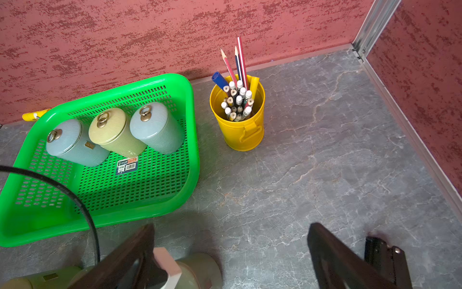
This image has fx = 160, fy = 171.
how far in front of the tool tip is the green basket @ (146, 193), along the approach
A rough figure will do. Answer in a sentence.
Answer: The remaining forward travel before the fingers are even with the green basket is 20 cm.
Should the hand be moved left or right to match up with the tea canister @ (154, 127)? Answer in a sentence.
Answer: From the hand's current position, the tea canister @ (154, 127) is to the left.
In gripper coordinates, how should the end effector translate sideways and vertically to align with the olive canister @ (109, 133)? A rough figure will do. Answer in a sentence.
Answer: It's 23 cm to the left and 4 cm down in the gripper's frame.
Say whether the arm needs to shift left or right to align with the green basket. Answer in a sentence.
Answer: Relative to the end effector, the green basket falls on the left.
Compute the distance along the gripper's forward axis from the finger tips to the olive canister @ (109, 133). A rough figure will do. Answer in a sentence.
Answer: The approach depth from the fingertips to the olive canister @ (109, 133) is about 23 cm.
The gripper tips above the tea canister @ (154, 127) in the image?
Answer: No.
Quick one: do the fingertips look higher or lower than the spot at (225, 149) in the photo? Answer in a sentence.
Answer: In the photo, the fingertips appear lower than the spot at (225, 149).
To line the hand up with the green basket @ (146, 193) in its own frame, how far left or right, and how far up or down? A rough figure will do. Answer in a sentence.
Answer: It's 18 cm to the left and 16 cm down in the gripper's frame.
